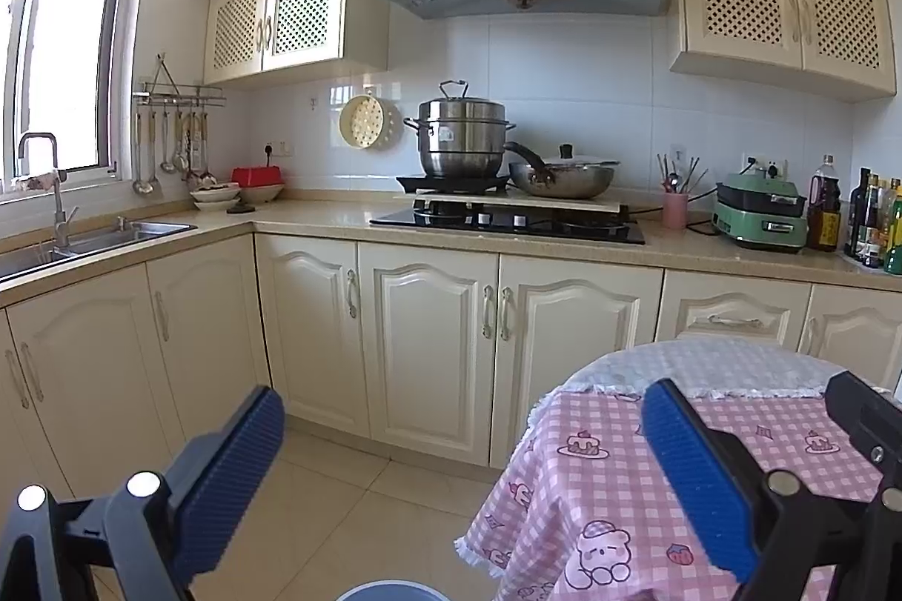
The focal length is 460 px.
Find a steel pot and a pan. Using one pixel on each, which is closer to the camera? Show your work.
Steel pot: pixel (461, 135), depth: about 134.1 cm
Pan: pixel (561, 176), depth: about 120.1 cm
Compare the depths: 120.1 < 134.1
Answer: pan
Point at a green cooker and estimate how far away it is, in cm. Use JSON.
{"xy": [758, 214], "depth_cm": 101.1}
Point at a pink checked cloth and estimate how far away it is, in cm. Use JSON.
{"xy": [606, 507], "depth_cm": 35.5}
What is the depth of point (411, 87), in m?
1.701
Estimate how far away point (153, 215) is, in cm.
149.6
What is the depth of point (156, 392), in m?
1.016
